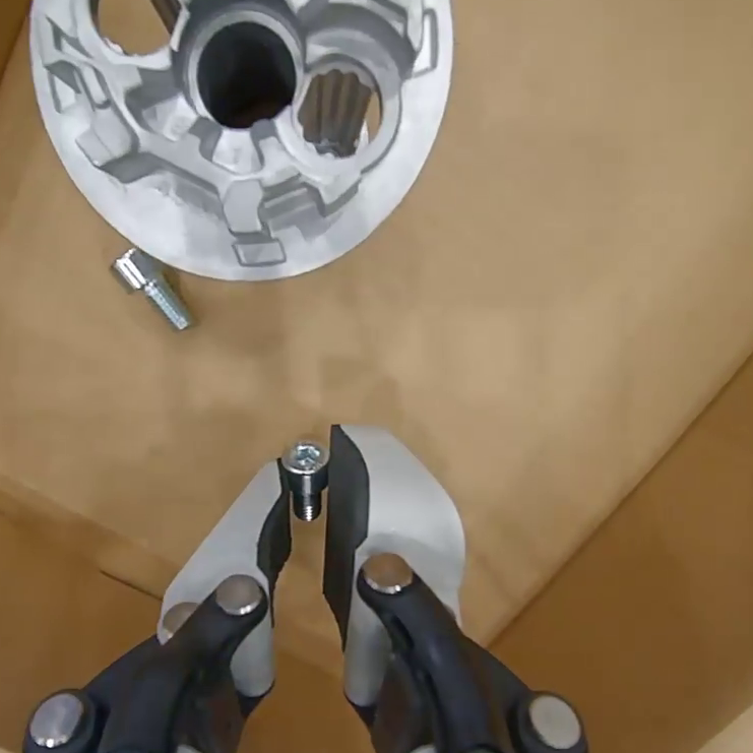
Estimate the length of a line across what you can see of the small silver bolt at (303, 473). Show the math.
True size ≈ 2.0 cm
Edges: (303, 440), (303, 521)
Size in pixels = 521 − 440 = 81 px
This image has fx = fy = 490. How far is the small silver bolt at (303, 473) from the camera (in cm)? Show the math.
Distance from the camera = focal length × true size ÷ size in pixels = 490 × 2.0 ÷ 81 = 12.1 cm
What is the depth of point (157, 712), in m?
0.07
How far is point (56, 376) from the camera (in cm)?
14.0
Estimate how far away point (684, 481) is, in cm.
13.4
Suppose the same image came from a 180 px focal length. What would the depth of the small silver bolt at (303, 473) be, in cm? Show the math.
Distance from the camera = focal length × true size ÷ size in pixels = 180 × 2.0 ÷ 81 = 4.4 cm
